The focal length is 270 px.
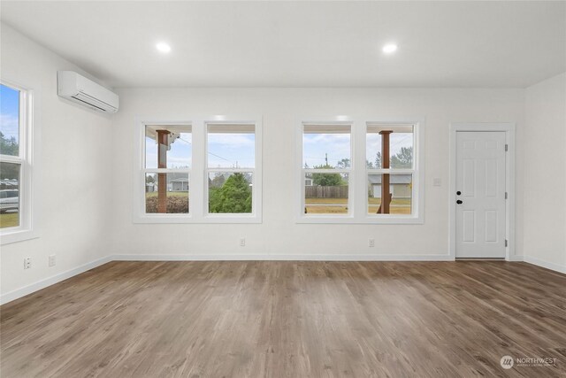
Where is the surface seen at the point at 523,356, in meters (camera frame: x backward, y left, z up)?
(-1.87, -1.67, -1.16)

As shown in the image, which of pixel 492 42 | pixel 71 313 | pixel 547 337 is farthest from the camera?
pixel 492 42

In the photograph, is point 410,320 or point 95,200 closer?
point 410,320

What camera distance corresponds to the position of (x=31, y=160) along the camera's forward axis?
119 inches

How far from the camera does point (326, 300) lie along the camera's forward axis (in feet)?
9.20

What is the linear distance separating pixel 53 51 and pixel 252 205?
322cm

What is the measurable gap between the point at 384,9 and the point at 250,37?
4.39ft

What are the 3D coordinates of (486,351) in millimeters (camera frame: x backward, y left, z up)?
(-1925, -1457, -1163)

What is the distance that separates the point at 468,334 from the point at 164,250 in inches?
160

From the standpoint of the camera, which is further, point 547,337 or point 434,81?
point 434,81

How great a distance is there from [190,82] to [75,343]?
353cm

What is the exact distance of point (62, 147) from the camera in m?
3.43

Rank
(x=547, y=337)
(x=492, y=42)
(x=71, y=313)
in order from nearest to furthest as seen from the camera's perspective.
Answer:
(x=547, y=337) < (x=71, y=313) < (x=492, y=42)

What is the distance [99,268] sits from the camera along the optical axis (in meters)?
3.91

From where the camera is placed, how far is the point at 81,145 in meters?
3.75

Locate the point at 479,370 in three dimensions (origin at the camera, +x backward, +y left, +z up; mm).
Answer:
(-1726, -1261, -1162)

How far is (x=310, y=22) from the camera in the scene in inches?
103

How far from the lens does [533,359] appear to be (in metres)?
1.83

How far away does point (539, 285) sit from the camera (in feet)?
10.7

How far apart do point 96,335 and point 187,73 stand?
3277 millimetres

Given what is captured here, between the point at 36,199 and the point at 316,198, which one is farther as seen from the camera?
the point at 316,198

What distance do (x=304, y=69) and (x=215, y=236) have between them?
9.40 ft

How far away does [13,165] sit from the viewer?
9.58ft
